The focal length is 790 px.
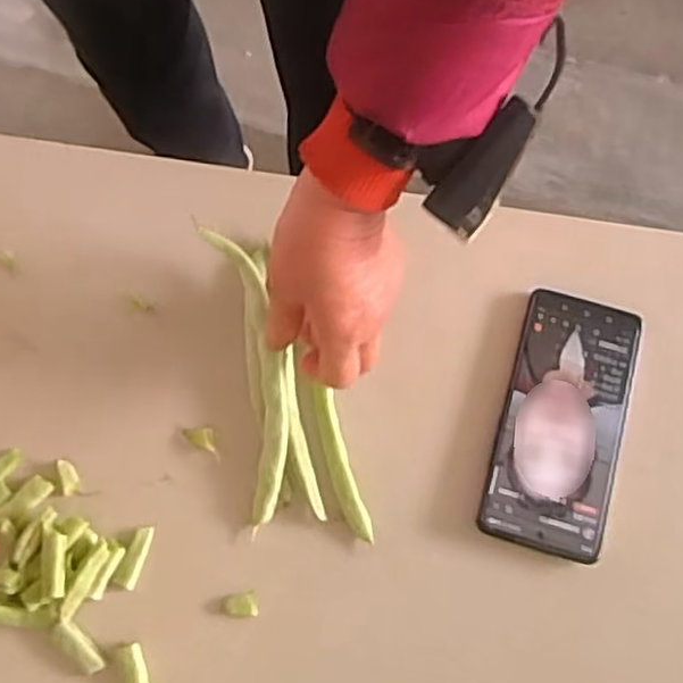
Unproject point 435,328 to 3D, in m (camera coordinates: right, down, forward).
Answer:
(0.064, -0.008, 0.534)

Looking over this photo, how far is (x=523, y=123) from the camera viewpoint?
0.375 metres

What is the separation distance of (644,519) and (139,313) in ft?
1.179

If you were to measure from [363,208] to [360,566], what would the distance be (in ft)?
0.740

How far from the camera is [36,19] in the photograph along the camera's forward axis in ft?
3.947

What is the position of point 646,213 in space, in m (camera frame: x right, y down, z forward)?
(0.427, -0.180, 1.100)

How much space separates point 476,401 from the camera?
51.9 centimetres

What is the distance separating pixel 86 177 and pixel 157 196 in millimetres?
51

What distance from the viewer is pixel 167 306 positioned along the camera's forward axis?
531 mm

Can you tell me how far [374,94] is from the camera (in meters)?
0.353

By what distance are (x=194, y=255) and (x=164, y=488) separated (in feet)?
0.509

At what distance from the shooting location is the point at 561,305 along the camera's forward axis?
518 millimetres

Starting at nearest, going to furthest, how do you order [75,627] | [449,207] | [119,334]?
[449,207]
[75,627]
[119,334]

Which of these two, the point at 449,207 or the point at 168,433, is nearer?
the point at 449,207

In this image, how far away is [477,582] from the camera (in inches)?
19.40

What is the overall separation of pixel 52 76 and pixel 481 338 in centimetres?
93.0

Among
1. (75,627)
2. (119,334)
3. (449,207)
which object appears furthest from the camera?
(119,334)

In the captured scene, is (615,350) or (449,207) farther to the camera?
(615,350)

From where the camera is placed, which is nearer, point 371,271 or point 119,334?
point 371,271

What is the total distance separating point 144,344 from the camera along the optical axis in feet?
1.731

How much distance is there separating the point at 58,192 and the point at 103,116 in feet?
2.299

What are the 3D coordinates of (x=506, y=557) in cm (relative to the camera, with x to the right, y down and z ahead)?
(10.2, 13.3, 49.1)

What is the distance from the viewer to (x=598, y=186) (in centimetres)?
110.6
